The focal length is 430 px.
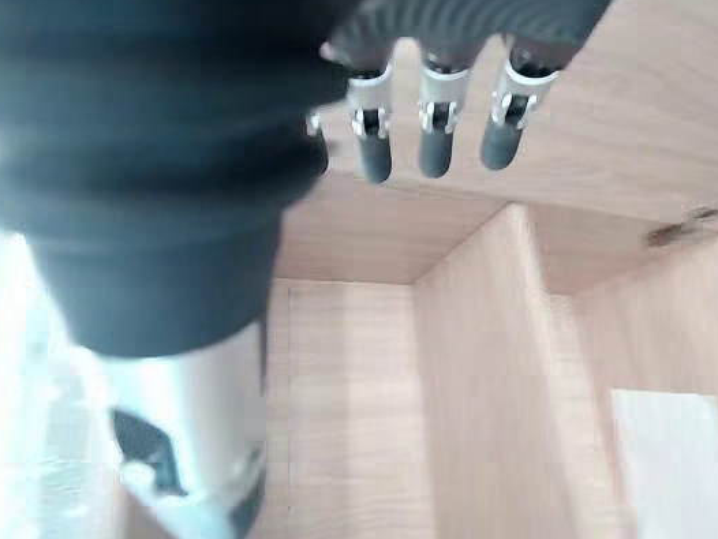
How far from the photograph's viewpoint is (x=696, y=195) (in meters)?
0.48

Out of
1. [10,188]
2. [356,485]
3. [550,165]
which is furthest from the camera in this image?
[356,485]

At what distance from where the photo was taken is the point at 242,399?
8.7 centimetres

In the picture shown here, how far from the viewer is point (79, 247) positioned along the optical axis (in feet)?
0.19

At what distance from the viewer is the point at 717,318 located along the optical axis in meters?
0.55

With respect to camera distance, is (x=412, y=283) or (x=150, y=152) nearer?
(x=150, y=152)

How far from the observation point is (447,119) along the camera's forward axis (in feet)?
0.64

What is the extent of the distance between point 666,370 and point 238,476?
68.0cm

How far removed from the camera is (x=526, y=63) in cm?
15.3

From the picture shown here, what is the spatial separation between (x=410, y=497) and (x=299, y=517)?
0.489ft

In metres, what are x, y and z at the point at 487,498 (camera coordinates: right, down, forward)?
(0.139, 0.248, 0.459)

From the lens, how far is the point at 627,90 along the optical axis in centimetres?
35.6

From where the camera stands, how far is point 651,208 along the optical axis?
0.50m

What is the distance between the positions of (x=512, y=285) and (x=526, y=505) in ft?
0.69

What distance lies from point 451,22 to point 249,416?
0.09 meters

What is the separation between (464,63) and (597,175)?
33.8 centimetres

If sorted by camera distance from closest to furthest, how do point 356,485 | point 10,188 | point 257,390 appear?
1. point 10,188
2. point 257,390
3. point 356,485

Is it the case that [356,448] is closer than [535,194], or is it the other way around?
[535,194]

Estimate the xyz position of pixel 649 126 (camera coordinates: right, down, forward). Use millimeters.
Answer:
(255, -126, 389)

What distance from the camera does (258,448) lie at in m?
0.10

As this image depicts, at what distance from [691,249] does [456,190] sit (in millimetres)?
381

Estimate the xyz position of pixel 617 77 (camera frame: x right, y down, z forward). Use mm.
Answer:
(201, -149, 344)
